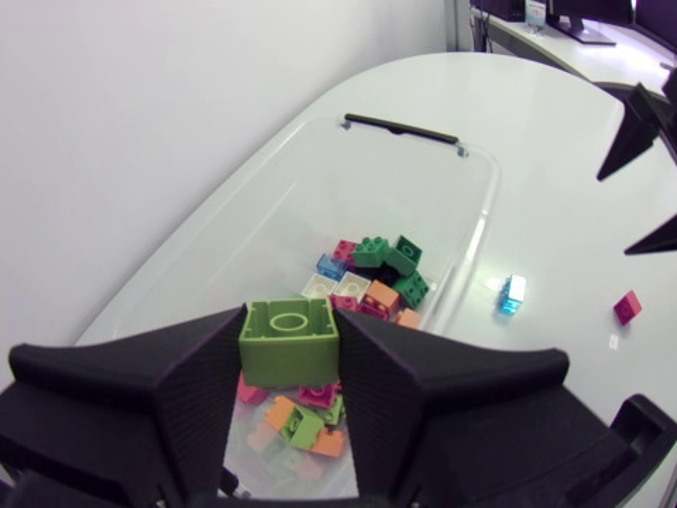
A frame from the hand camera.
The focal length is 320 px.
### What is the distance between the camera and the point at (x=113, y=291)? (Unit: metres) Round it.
0.43 metres

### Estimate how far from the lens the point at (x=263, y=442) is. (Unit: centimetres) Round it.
29 centimetres

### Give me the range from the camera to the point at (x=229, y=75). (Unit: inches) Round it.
18 inches

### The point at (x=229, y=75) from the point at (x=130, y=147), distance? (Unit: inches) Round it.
8 inches

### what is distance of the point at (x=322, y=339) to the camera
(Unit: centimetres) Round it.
10 centimetres

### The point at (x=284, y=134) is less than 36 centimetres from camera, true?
no

